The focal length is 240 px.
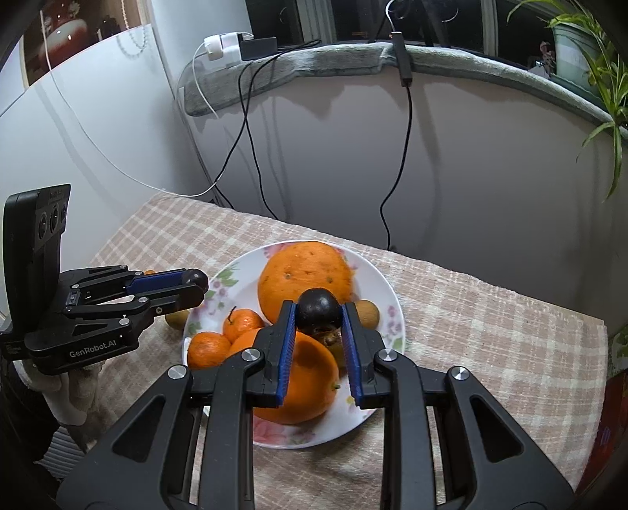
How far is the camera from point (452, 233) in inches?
13.77

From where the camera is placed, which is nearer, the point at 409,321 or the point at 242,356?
the point at 242,356

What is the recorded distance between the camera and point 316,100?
302 millimetres

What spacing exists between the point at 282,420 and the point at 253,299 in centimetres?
12.2

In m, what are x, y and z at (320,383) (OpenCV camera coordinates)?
(0.002, 0.074, 0.117)

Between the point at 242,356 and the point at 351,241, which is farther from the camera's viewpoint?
the point at 351,241

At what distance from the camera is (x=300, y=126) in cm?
34.9

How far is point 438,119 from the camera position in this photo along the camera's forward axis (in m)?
0.24

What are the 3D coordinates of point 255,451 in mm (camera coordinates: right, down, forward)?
(-47, 158, 133)

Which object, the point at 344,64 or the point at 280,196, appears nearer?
the point at 344,64

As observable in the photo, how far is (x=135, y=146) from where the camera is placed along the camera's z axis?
1.214 ft

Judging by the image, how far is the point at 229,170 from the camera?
0.52 meters

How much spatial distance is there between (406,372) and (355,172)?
0.34 m

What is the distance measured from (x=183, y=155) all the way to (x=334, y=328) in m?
0.56

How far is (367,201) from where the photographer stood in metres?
0.40

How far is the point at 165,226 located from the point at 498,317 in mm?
469

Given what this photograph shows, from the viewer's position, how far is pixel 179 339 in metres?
0.21
